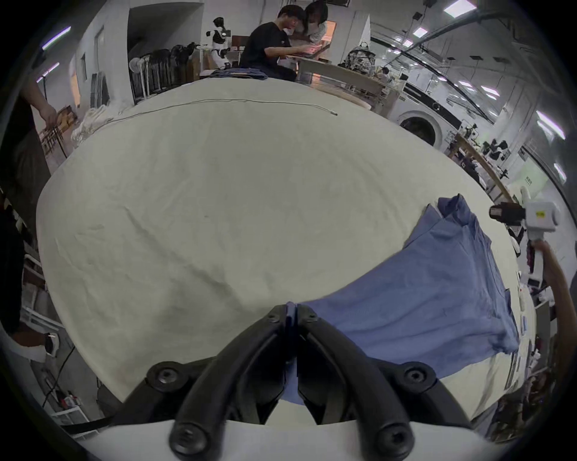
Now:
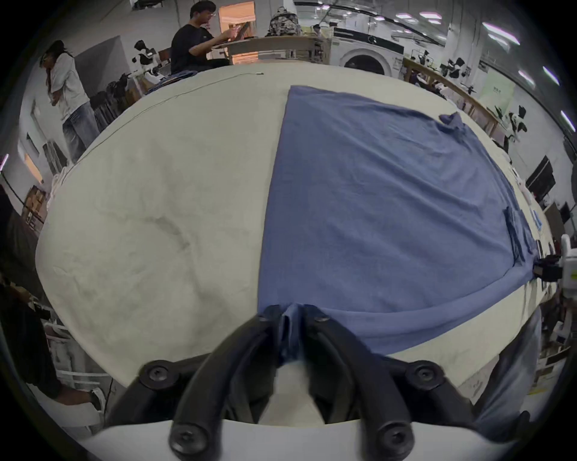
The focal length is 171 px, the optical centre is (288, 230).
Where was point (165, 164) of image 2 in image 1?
[225, 202]
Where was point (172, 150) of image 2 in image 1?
[235, 185]
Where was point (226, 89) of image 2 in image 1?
[300, 119]
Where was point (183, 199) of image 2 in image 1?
[246, 271]
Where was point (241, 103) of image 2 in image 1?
[318, 151]
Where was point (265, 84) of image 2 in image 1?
[340, 132]
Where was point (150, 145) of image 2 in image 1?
[206, 157]
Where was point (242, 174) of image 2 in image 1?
[316, 266]
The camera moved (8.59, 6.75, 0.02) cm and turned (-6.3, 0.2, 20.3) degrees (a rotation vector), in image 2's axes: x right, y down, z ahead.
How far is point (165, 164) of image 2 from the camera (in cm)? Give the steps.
In image 1: (225, 202)
Lens distortion: too large to triangulate
Depth ≈ 18.7 cm
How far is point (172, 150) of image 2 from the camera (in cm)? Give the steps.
In image 1: (235, 185)
Lens distortion: too large to triangulate
Depth ≈ 20.0 cm
